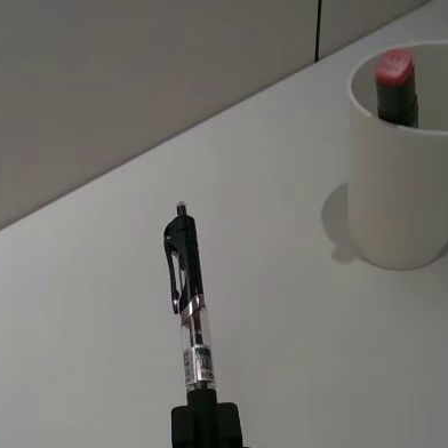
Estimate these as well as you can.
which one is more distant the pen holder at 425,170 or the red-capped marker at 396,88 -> The more distant is the pen holder.
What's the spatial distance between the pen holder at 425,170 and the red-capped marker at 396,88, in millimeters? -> I'd say 50 mm.
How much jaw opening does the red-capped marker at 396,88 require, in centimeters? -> My estimate is 1.6 cm.
